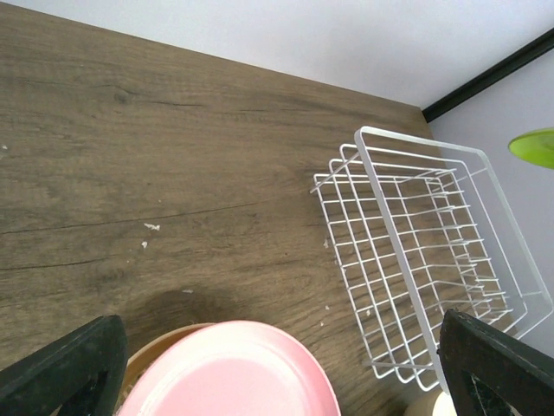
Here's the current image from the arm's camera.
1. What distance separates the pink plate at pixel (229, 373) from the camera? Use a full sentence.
In camera coordinates, the pink plate at pixel (229, 373) has a depth of 11.3 inches.
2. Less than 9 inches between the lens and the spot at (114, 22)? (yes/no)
no
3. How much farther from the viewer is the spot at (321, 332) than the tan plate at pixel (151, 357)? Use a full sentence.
Behind the tan plate at pixel (151, 357), at a greater camera distance, sits the spot at (321, 332), by 5.7 inches.
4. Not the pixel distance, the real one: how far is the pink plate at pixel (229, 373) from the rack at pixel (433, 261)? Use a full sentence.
Taking depth into account, the pink plate at pixel (229, 373) and the rack at pixel (433, 261) are 18.3 inches apart.
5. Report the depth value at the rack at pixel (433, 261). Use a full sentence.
Seen from the camera, the rack at pixel (433, 261) lies at a depth of 24.4 inches.
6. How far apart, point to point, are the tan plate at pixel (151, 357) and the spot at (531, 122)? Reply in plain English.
Straight-line distance, the tan plate at pixel (151, 357) to the spot at (531, 122): 33.5 inches.
